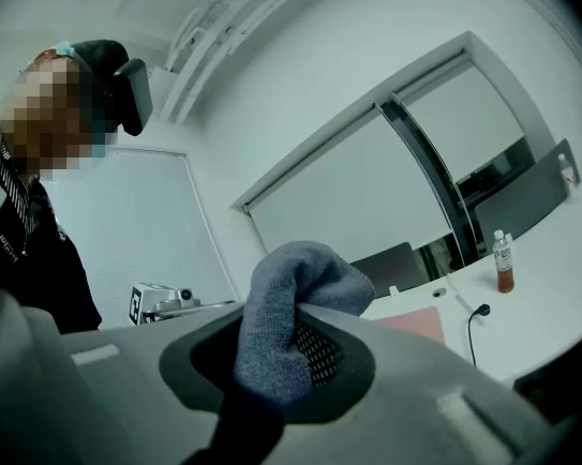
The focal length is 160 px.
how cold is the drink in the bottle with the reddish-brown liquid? Can't tell the drink's temperature from a photo.
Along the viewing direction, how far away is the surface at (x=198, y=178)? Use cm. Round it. 123 cm.
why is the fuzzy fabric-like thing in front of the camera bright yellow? It's not yellow, it's blue-grey.
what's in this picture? A tilted indoor view with a blue-grey fuzzy item up close, a person wearing a headset on the left, and a white table with bottles on the right.
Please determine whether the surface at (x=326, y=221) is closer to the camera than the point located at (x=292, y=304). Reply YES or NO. NO.
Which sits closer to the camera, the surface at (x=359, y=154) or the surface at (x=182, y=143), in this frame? The surface at (x=359, y=154).
